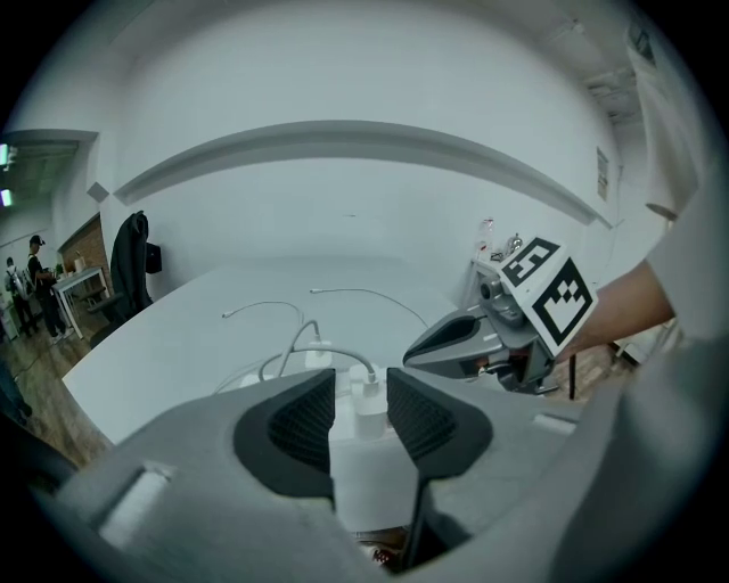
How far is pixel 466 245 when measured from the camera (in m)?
1.081

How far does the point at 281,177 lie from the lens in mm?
888

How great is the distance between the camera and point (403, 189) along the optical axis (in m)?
0.943

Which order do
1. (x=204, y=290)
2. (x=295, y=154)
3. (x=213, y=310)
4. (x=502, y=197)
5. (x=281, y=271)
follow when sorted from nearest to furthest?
(x=213, y=310) → (x=204, y=290) → (x=281, y=271) → (x=295, y=154) → (x=502, y=197)

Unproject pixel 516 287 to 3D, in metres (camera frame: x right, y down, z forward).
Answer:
(0.134, -0.002, 0.123)

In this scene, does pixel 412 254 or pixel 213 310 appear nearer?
pixel 213 310

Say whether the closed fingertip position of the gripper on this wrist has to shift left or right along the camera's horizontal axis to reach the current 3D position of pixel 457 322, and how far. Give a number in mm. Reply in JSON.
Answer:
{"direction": "right", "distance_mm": 103}

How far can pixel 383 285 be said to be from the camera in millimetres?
607

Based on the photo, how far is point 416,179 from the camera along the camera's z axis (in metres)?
0.920

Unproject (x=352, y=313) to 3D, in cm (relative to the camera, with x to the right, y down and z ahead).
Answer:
(-3.0, 6.0, 43.3)

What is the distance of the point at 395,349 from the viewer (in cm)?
32.0

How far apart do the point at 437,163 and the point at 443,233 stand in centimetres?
45.6

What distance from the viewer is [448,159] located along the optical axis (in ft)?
2.844

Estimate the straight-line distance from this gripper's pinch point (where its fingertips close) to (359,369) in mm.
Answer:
56

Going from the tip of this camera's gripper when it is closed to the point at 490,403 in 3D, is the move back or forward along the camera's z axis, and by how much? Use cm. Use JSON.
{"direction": "back", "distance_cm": 6.1}

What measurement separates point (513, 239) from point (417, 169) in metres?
0.828

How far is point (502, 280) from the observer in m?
0.145

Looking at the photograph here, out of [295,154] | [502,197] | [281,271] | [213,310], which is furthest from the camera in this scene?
[502,197]

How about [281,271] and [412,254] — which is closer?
[281,271]

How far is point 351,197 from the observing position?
0.958m

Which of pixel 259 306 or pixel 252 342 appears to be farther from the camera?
pixel 259 306

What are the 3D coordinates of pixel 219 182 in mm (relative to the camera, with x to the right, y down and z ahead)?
(-998, -741, 857)

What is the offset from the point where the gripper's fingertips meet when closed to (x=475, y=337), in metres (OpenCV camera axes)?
(0.100, -0.007, 0.038)

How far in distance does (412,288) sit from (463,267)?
31.22 inches

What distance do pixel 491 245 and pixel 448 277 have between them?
0.393 m

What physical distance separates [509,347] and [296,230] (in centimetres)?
114.2

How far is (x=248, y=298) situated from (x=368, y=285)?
1.293 feet
